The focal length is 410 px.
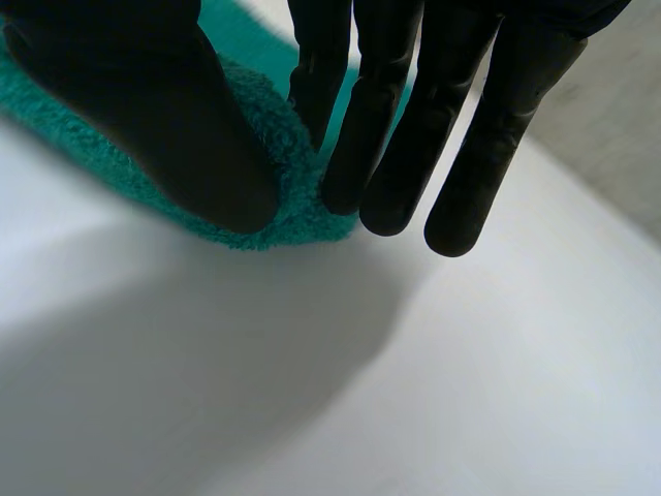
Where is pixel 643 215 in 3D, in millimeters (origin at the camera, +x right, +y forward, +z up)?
(404, 513, 37)

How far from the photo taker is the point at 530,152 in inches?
19.53

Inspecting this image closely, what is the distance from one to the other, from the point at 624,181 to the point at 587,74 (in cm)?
14.3

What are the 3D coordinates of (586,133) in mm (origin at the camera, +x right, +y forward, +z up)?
(338, 526, 144)

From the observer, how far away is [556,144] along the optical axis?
0.55 metres

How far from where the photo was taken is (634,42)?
0.47m

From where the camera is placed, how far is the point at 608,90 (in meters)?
0.50

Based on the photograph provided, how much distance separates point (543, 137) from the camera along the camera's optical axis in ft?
1.82

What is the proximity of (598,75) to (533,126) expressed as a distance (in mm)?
91

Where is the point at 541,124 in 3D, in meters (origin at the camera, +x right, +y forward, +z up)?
(0.294, 0.552, 0.164)

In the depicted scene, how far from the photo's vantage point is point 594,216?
1.426 feet

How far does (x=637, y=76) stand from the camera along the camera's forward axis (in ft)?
1.57

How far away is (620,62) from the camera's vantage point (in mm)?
485

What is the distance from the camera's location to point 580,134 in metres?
0.53
